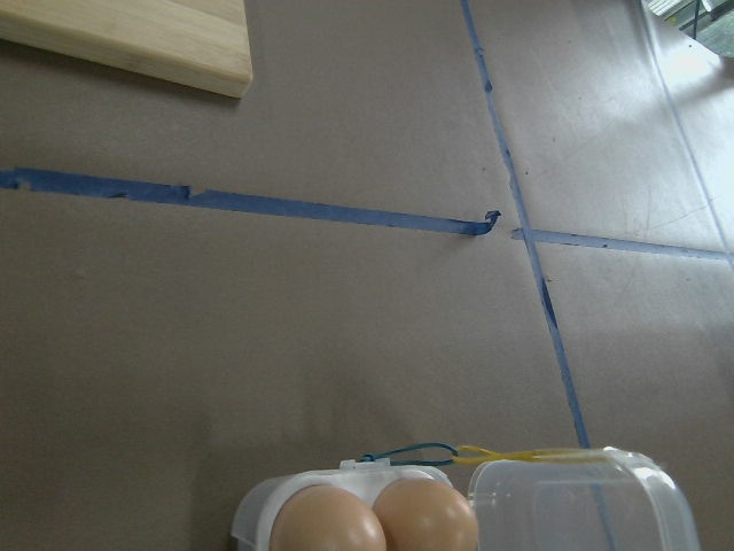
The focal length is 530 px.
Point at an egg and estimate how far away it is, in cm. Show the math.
Position in the image: (322, 517)
Edge pixels: (275, 518), (376, 518)
Size in the image = 376 - 275 = 101 px
Actual size ≈ 3.9 cm
Distance = focal length × actual size / size in the image = 530 × 3.9 / 101 = 20.5 cm
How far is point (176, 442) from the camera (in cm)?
22.4
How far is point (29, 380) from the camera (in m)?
0.201
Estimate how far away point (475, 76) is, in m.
0.450
